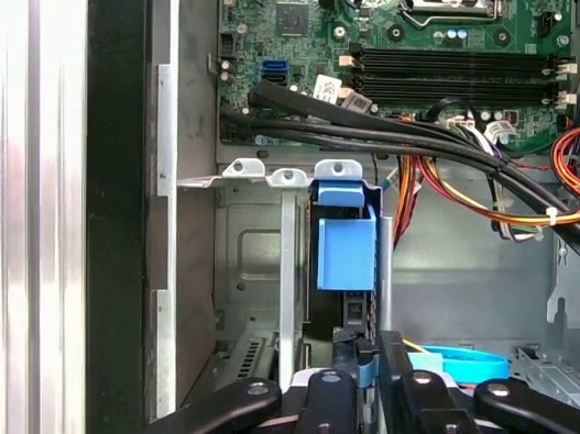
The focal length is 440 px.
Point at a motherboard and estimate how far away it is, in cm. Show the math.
Location: (370, 10)
Endpoints: (220, 28), (570, 28)
Apparent span = 570 - 220 = 350 px
Physical span: about 24.3 cm
Depth = focal length * physical span / apparent span = 440 * 24.3 / 350 = 30.5 cm
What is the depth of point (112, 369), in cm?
13.9
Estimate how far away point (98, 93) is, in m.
0.137
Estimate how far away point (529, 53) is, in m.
0.304
